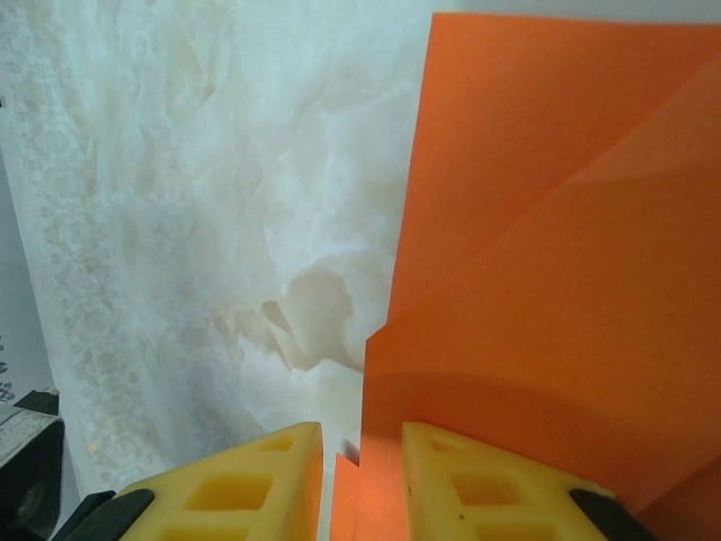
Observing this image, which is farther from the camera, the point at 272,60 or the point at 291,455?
the point at 272,60

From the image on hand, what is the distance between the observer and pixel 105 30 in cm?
18.4

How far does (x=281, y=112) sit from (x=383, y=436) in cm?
8.1

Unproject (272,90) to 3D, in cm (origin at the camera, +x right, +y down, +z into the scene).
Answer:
(-2.2, -4.6, 11.0)

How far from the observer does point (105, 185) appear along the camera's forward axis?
0.730ft

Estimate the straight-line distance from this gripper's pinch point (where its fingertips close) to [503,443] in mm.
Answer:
31

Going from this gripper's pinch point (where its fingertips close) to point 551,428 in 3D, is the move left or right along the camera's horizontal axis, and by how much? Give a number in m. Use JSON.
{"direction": "right", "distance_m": 0.029}

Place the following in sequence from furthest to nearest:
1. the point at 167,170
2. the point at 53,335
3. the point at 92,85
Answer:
the point at 53,335 → the point at 92,85 → the point at 167,170

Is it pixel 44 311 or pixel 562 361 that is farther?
pixel 44 311

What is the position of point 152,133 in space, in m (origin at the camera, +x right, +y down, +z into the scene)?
(-0.080, -0.054, 0.168)

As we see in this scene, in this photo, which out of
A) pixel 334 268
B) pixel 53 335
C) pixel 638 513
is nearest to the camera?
pixel 638 513

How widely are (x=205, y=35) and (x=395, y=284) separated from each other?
0.097 m

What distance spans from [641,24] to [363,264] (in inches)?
2.46

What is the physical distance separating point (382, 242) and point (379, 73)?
0.033 metres

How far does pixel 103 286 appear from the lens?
0.851ft

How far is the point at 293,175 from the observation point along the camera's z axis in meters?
0.110

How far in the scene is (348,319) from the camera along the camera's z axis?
10.5 centimetres

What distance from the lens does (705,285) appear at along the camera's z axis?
0.052 metres

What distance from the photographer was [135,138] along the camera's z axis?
181mm

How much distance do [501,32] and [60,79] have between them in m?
0.274

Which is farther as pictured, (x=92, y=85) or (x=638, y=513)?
(x=92, y=85)

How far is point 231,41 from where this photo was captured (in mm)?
119

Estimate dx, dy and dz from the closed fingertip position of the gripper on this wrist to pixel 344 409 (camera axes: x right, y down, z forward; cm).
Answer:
(-0.5, -0.1, 1.9)

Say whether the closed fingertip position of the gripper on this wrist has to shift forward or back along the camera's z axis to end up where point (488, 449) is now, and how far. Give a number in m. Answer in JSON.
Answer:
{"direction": "back", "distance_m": 0.018}

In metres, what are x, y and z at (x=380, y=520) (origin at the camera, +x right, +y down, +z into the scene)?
(0.005, 0.059, 0.107)

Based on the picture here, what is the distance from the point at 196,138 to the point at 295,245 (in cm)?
5.9

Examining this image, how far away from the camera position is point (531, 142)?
0.211 feet
